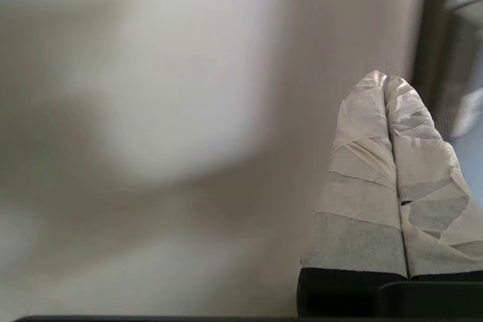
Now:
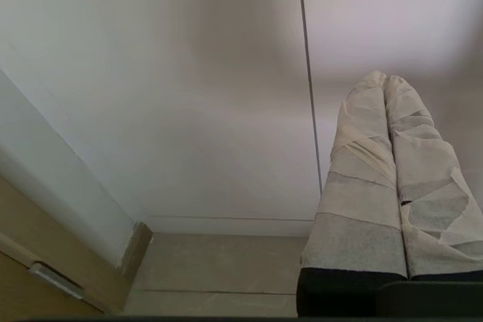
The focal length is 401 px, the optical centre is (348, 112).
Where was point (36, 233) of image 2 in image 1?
out of view
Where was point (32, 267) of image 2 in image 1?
out of view
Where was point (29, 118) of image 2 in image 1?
out of view
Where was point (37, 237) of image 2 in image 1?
out of view
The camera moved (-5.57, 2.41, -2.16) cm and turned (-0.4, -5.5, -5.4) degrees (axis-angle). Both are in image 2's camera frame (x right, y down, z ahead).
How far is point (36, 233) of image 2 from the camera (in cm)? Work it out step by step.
In image 1: out of view, so can't triangulate
Depth ≈ 67.5 cm
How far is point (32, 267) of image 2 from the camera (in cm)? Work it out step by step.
In image 1: out of view, so can't triangulate
Depth ≈ 68.2 cm
